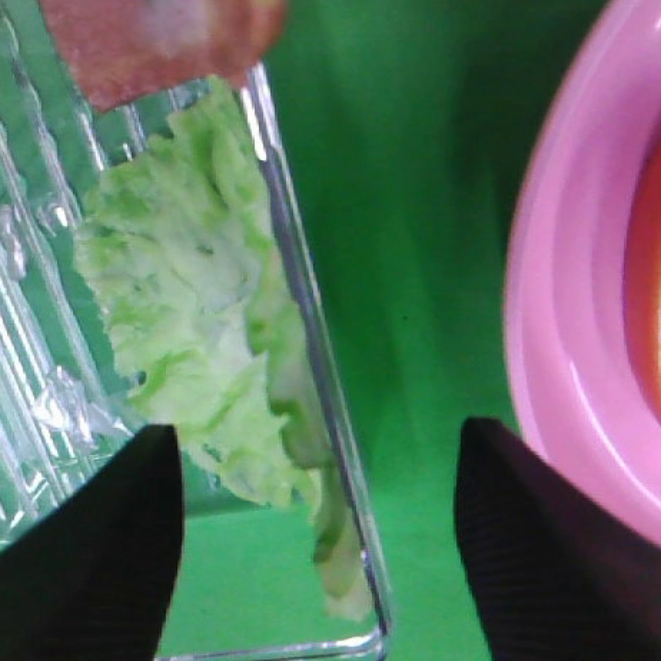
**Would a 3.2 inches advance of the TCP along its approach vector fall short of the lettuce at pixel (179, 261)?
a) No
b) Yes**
a) No

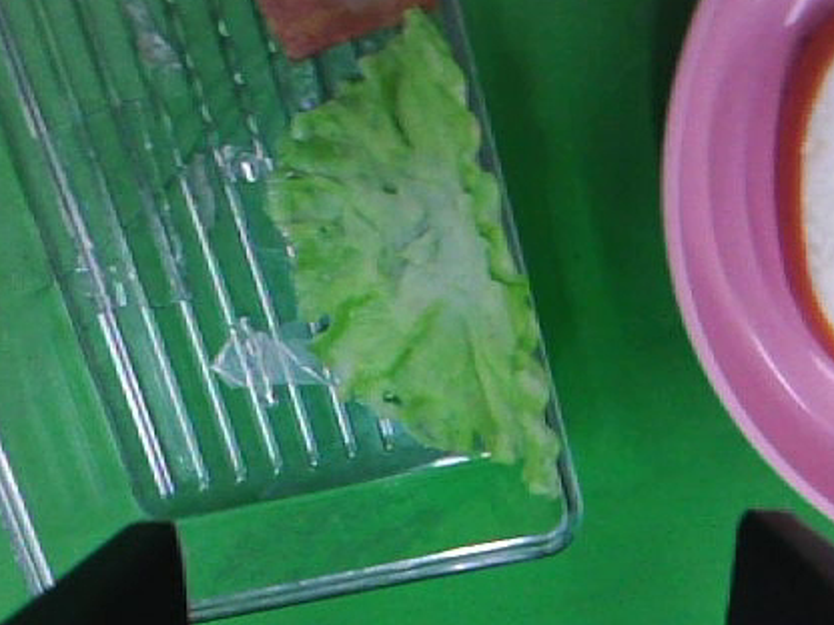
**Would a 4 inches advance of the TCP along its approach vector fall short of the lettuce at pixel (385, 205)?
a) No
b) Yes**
b) Yes

